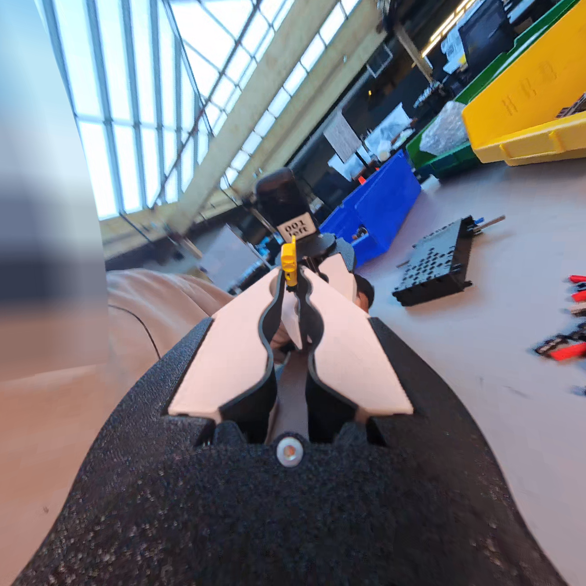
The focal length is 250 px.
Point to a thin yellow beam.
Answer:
[289, 263]

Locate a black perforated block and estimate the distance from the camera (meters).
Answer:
[434, 266], 0.250 meters

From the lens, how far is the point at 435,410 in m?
0.064

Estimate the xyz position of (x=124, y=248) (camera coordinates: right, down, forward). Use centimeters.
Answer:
(-322.1, -85.1, 471.4)

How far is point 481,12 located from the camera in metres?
2.499

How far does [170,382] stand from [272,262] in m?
3.910

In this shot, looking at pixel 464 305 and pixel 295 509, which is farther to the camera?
pixel 464 305

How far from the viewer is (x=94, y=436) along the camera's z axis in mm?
198

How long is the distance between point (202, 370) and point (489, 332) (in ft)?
0.654

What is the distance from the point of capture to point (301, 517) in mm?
43

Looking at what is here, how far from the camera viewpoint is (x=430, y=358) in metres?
0.200

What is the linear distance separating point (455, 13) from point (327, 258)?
7.884m

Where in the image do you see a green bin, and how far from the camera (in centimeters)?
(444,152), 46.9 centimeters

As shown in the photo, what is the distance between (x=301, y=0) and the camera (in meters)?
3.891

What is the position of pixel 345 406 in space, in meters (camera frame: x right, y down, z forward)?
(0.014, 0.030, 0.065)

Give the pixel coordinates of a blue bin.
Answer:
[380,203]

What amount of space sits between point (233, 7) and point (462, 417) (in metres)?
7.417

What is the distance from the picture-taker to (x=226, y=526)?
4.2 centimetres

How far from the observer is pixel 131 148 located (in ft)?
16.236

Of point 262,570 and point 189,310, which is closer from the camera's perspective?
point 262,570

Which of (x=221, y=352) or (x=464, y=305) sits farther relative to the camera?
(x=464, y=305)
